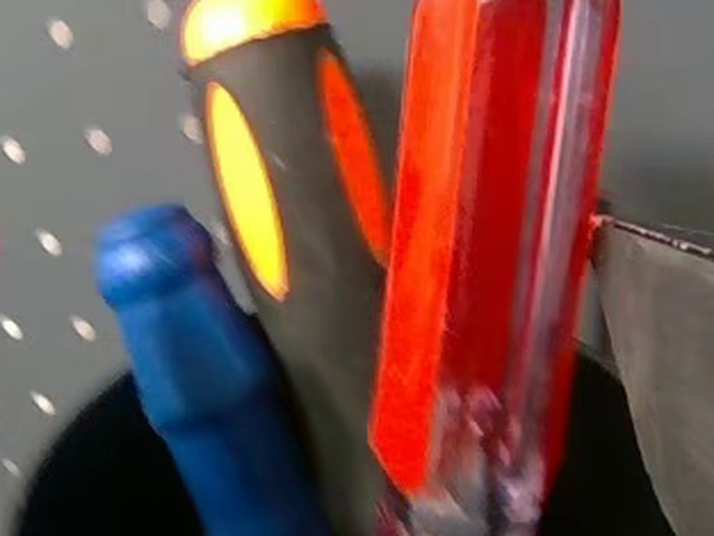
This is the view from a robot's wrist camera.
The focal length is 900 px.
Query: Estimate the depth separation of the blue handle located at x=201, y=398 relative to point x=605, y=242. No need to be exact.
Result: 0.03 m.
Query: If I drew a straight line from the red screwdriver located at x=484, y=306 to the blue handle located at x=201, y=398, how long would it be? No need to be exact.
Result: 0.05 m.
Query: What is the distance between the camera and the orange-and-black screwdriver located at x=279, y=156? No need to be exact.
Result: 0.14 m.
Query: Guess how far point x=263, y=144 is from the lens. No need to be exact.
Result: 0.14 m.
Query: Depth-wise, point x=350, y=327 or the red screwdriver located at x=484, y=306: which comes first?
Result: The red screwdriver located at x=484, y=306.
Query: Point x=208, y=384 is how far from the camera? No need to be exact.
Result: 0.14 m.
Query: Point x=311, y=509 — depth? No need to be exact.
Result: 0.14 m.
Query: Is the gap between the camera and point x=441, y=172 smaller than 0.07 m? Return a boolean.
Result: False
